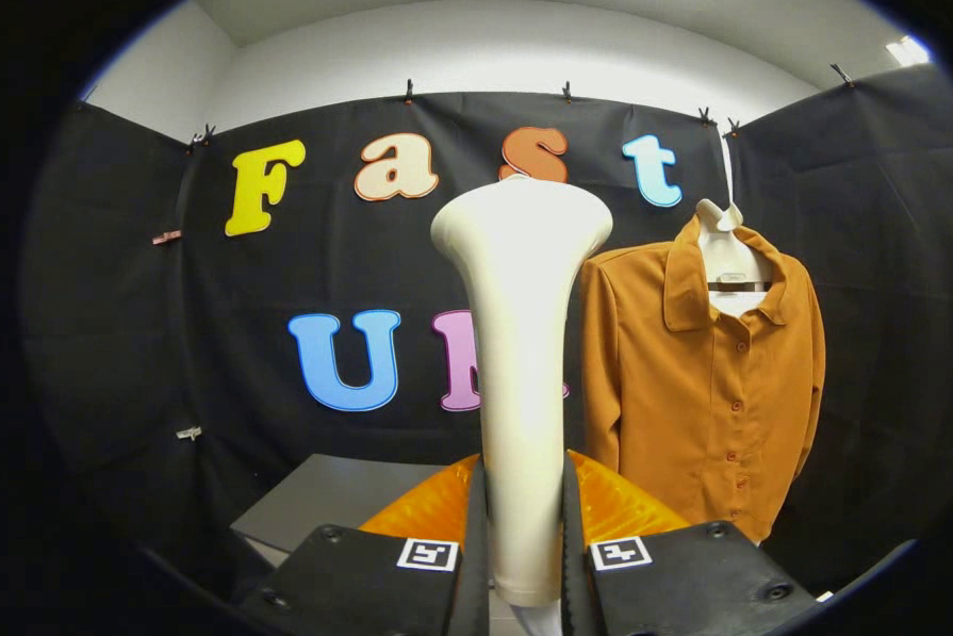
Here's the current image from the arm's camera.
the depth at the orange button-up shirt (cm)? Around 40.9 cm
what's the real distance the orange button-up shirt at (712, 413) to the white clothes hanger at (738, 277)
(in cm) Around 22.1 cm
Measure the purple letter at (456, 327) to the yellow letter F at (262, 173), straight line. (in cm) Around 79.5 cm
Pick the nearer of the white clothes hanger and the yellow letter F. The white clothes hanger
